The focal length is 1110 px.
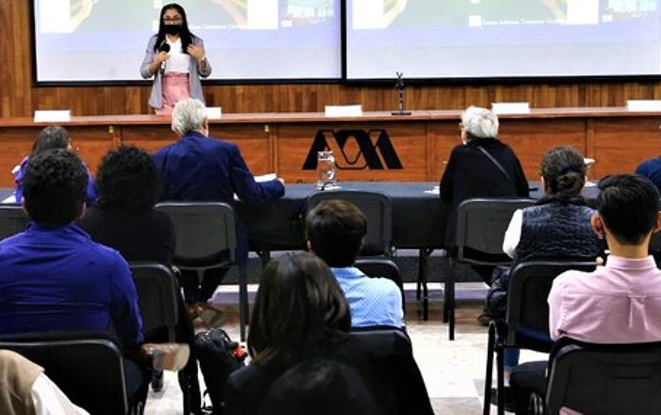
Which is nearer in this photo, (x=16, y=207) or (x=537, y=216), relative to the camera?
(x=537, y=216)

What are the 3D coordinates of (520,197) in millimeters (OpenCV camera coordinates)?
(978, -53, 5763)

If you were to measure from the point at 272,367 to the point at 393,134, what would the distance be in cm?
586

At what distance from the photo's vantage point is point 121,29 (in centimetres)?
990

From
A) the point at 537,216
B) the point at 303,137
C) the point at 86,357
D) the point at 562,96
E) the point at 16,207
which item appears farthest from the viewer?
the point at 562,96

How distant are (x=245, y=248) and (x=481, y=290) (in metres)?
1.95

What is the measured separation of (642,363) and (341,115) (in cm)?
517

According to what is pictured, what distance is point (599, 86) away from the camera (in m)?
9.97

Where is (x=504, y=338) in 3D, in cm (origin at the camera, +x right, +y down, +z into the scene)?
(66, 50, 425)

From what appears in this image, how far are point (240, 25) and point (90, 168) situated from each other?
240 centimetres

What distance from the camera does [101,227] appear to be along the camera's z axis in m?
4.25

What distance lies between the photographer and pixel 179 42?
886 centimetres

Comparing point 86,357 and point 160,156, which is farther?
point 160,156

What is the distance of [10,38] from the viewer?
1002 cm

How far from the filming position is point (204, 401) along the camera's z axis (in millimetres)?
4897

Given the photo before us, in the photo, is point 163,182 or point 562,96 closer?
point 163,182

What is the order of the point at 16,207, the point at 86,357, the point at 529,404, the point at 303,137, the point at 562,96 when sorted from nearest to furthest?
the point at 86,357 < the point at 529,404 < the point at 16,207 < the point at 303,137 < the point at 562,96

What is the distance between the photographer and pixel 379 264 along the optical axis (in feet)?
12.1

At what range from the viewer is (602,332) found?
321 cm

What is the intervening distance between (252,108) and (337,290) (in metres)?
7.95

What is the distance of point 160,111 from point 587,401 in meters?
6.41

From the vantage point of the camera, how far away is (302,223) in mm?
5734

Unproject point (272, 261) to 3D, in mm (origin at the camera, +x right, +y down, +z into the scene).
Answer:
(-115, 108, 2229)
